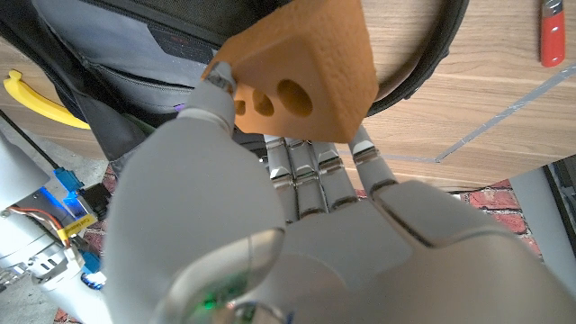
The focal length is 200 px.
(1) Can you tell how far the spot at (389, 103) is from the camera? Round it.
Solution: ~28 cm.
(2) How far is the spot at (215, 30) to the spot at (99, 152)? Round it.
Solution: ~84 cm.
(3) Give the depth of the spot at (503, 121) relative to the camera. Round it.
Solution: ~35 cm.
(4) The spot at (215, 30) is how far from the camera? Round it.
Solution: ~17 cm.
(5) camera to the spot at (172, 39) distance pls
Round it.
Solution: ~19 cm.
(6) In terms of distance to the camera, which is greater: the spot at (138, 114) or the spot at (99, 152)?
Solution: The spot at (99, 152).
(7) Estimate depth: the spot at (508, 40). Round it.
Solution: ~23 cm.
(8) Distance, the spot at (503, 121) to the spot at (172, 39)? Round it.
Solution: ~52 cm.
